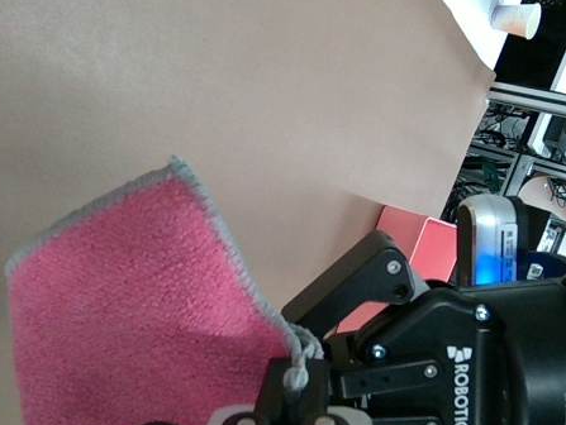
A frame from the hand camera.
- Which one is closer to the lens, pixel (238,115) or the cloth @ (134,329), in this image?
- I'd say the cloth @ (134,329).
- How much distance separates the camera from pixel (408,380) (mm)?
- Somewhere near 201 millimetres.
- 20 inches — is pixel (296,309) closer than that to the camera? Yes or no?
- Yes
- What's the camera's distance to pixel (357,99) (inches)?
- Close to 31.7 inches.
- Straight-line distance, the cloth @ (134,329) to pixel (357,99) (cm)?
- About 68.7 centimetres, straight-line.
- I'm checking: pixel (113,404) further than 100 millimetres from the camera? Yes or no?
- Yes
